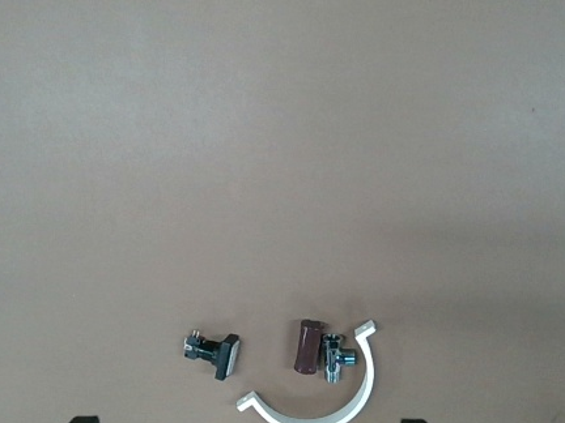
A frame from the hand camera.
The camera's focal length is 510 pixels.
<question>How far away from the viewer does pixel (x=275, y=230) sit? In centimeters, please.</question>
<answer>About 60.6 cm</answer>
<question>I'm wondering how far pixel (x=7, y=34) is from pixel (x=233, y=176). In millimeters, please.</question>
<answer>About 302 mm</answer>
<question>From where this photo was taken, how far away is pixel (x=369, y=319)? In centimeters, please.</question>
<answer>About 61.3 cm</answer>
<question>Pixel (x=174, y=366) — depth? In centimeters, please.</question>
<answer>About 62.8 cm</answer>
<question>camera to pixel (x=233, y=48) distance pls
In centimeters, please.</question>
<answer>About 58.4 cm</answer>
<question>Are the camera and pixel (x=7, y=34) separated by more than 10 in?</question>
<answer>Yep</answer>
